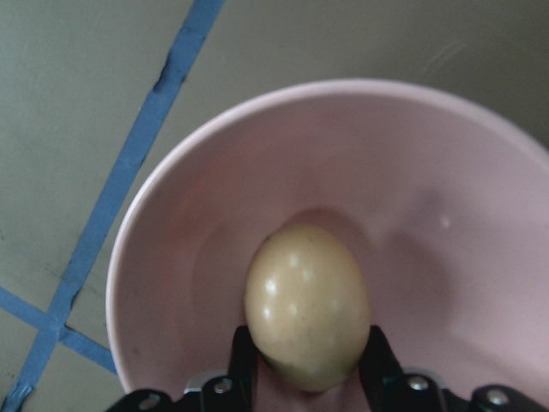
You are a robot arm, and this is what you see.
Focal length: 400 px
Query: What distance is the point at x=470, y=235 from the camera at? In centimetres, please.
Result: 12.9
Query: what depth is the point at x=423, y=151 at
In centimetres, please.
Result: 11.3
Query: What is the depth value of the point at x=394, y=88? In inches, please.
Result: 3.5
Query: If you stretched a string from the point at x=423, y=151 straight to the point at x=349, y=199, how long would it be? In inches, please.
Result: 1.5
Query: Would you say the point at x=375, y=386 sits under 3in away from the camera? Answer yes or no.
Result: No
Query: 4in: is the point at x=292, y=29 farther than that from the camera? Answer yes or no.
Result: Yes
